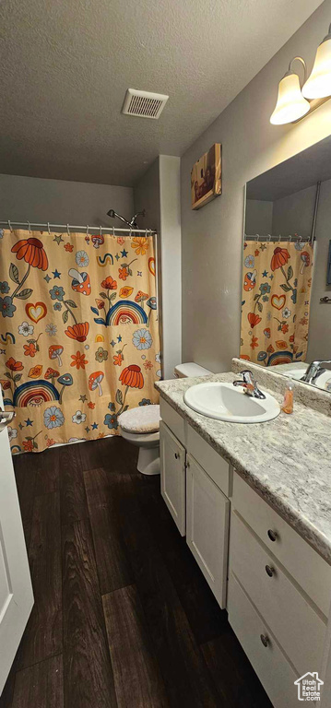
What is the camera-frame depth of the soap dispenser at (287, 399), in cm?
113.9
